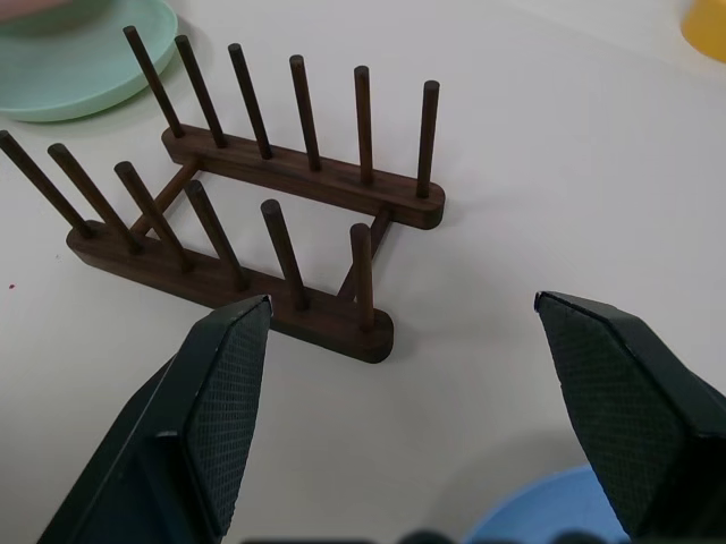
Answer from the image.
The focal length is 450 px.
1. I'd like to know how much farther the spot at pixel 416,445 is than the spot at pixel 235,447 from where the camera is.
Depth difference is 113 millimetres.
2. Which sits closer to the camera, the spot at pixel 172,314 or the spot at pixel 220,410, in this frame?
Going with the spot at pixel 220,410.
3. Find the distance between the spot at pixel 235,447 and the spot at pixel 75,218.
227 millimetres
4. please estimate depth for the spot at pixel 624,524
Approximately 73 millimetres.
